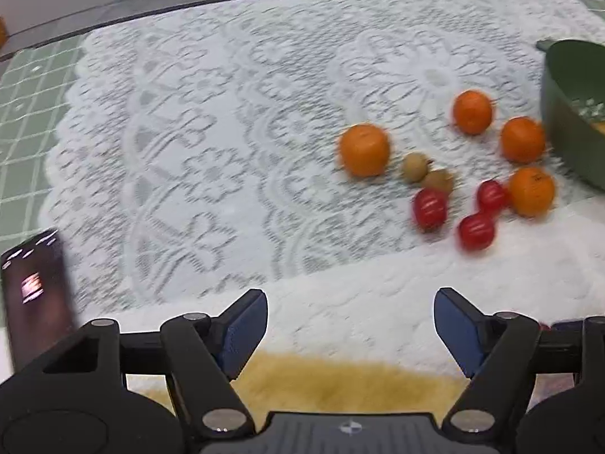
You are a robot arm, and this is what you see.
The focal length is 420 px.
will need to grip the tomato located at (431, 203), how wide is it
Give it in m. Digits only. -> 0.028
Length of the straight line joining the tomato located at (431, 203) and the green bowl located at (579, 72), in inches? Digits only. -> 11.1
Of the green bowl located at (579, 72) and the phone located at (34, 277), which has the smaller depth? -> phone
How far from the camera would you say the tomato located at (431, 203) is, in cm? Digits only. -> 32.9
